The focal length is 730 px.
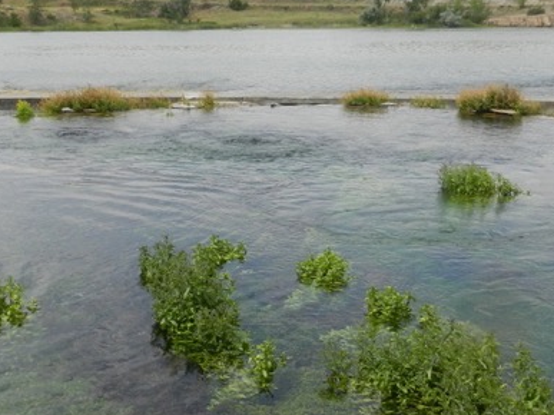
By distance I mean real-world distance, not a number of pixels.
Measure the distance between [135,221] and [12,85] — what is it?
35.2 meters

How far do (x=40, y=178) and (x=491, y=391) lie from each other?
17.1 meters

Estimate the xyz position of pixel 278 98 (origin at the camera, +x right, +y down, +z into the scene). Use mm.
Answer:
(9, -6244, 41514)

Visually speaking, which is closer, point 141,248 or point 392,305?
point 392,305

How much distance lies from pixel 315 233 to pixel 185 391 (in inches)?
314

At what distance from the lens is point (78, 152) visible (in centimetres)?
2722

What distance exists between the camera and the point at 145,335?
12.3 metres

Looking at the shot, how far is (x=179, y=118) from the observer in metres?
35.8

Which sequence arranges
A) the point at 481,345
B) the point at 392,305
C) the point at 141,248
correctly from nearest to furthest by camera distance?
1. the point at 481,345
2. the point at 392,305
3. the point at 141,248

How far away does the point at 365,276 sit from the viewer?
15207 mm

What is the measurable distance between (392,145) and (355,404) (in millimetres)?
20230

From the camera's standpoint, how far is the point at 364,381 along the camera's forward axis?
10.8 metres

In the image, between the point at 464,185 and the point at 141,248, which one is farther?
the point at 464,185

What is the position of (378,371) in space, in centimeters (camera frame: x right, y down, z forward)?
(145, 238, 1078)

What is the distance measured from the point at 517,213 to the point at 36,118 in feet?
79.4

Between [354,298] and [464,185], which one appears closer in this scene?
[354,298]

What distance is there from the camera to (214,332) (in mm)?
11781

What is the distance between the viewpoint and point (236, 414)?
1006 cm

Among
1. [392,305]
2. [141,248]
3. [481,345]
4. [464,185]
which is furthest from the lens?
[464,185]

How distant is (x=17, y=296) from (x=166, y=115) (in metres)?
24.1

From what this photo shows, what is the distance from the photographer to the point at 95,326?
1259 cm

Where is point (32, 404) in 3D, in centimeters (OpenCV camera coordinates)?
(-349, 281, 1009)

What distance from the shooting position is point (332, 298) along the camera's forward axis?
46.1ft
